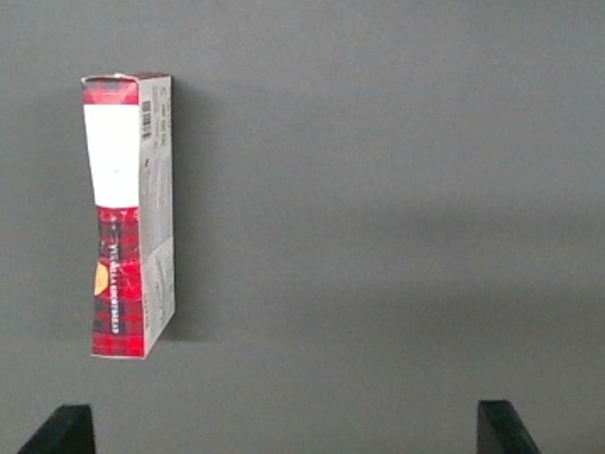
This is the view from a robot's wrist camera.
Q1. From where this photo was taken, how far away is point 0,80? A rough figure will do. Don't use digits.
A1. Fifty-two centimetres

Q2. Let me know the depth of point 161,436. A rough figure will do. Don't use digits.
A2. Fifty-nine centimetres

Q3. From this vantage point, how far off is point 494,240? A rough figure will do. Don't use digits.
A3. Fifty-four centimetres

